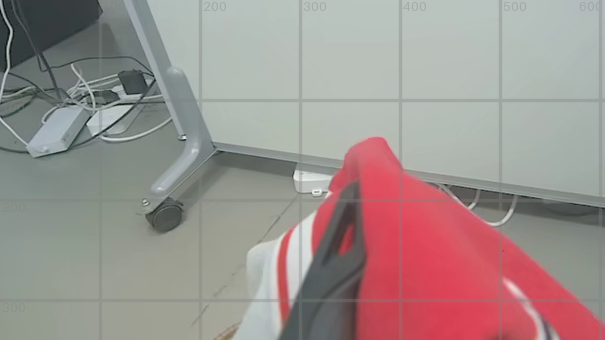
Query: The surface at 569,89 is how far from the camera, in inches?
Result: about 21.9 in
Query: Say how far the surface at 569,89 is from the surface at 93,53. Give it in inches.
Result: about 64.3 in
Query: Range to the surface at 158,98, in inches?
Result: about 52.5 in
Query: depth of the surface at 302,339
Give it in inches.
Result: about 2.7 in
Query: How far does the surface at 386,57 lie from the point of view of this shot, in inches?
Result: about 26.0 in
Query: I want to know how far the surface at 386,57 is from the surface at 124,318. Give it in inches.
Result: about 22.3 in
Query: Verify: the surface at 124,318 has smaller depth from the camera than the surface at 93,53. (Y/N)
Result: Y
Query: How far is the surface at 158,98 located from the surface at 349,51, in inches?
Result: about 31.2 in
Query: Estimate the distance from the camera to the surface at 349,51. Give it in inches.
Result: about 26.9 in
